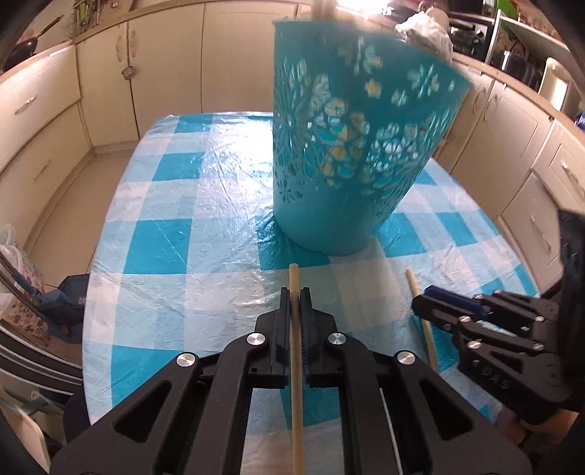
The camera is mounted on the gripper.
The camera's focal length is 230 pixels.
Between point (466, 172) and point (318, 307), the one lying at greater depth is point (466, 172).
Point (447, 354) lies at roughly 13.1 cm from the camera.
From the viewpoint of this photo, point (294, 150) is 12.5 cm away.
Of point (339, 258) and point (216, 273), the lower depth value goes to point (216, 273).
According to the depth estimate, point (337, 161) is 11.2 cm from the camera.
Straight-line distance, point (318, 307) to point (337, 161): 9.7 cm.
